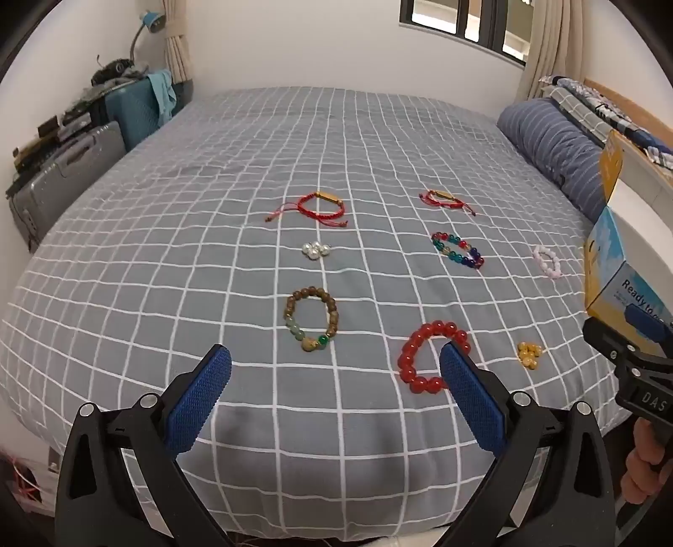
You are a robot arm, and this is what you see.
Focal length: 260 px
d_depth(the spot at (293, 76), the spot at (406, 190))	477 mm
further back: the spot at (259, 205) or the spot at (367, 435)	The spot at (259, 205)
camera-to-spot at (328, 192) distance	387 mm
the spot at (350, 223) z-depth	331 mm
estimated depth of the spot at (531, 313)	245 mm
